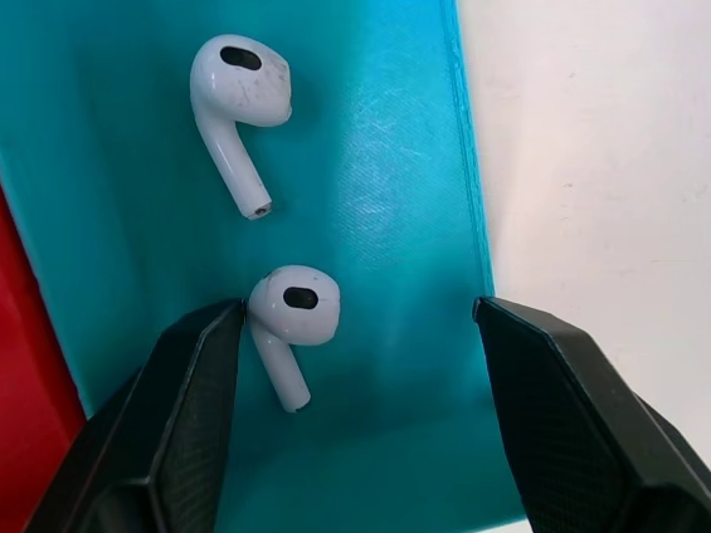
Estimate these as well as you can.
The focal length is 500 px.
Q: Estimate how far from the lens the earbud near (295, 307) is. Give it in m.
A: The earbud near (295, 307) sits about 0.096 meters away.
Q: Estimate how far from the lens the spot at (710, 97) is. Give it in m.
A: The spot at (710, 97) sits about 0.121 meters away.
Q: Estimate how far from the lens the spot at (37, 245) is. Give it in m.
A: The spot at (37, 245) sits about 0.069 meters away.
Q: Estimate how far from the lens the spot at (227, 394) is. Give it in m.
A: The spot at (227, 394) sits about 0.080 meters away.
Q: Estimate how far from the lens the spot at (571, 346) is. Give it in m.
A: The spot at (571, 346) sits about 0.072 meters away.
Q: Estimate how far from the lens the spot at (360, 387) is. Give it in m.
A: The spot at (360, 387) sits about 0.112 meters away.
